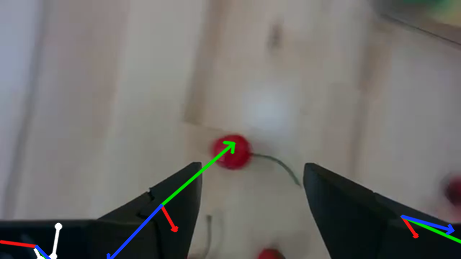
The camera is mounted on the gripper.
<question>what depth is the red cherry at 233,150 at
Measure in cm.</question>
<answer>13.7</answer>
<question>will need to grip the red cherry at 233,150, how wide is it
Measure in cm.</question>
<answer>2.4</answer>
